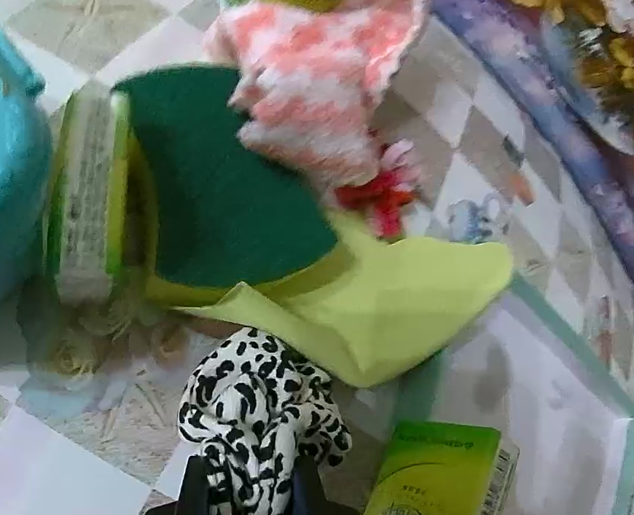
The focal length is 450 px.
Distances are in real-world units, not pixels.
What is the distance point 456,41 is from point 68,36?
0.313m

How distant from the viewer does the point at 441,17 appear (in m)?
0.357

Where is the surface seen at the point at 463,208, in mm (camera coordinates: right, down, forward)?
(94, -34, 279)

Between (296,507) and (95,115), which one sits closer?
(296,507)

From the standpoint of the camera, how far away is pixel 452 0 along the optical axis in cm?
34.3

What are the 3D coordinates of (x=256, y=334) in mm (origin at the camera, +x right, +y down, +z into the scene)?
(-19, 24, 138)

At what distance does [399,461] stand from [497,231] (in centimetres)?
19.9

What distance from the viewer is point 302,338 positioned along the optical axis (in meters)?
0.152

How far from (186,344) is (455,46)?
1.110 ft

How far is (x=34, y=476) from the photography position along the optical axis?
0.392ft

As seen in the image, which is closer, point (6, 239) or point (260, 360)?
point (6, 239)

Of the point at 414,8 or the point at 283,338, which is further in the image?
the point at 414,8

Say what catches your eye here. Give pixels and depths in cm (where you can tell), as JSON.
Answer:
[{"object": "black-and-white leopard scrunchie", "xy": [258, 417], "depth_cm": 11.4}, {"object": "green sponge", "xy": [227, 191], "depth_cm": 15.9}, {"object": "pink-white knit", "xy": [320, 74], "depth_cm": 14.4}, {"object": "green-white packet", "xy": [88, 198], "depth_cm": 11.6}, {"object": "red hair tie", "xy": [374, 194]}, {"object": "yellow-green cloth", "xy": [393, 307], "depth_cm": 20.0}]

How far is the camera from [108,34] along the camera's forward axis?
18.8cm

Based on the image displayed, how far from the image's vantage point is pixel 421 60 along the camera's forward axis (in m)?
0.312

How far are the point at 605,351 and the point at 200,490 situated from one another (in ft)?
1.321

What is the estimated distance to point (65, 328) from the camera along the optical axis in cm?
14.3

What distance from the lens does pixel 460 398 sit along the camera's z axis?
23.0cm
